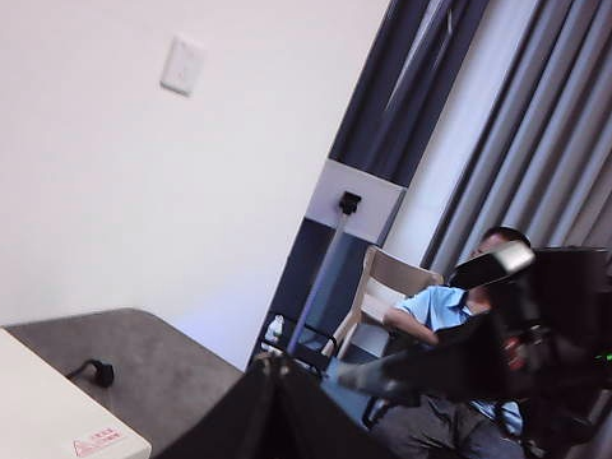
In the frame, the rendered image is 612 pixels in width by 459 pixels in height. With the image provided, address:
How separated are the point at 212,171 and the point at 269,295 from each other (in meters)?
0.677

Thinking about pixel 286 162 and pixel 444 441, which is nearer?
pixel 286 162

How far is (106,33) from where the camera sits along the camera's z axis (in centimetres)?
88.6

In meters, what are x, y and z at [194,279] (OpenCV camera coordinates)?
(-0.275, 0.124, 1.407)

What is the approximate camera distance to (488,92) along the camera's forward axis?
11.263ft

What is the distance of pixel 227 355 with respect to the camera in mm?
1770

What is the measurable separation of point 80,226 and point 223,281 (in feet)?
1.942

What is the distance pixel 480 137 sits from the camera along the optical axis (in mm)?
3473

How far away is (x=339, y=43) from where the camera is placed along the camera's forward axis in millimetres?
1543

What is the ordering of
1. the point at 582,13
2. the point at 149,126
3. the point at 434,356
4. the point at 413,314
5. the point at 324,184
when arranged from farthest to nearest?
the point at 582,13, the point at 413,314, the point at 324,184, the point at 149,126, the point at 434,356

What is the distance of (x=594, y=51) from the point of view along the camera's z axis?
10.637 ft

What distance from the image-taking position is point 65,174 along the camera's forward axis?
922 millimetres

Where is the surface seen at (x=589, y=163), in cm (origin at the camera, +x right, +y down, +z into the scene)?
(156.5, -36.0, 333.0)

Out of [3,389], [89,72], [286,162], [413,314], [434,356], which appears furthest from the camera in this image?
[413,314]

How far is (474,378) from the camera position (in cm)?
38.3

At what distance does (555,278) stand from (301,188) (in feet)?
4.430

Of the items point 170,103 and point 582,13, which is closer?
point 170,103

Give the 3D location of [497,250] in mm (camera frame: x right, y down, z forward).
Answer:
(128, 14, 397)

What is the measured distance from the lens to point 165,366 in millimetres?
1011

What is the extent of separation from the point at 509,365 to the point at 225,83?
952 millimetres

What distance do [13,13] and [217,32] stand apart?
1.417 ft

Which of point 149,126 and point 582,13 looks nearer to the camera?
point 149,126

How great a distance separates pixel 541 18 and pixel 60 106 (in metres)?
3.103
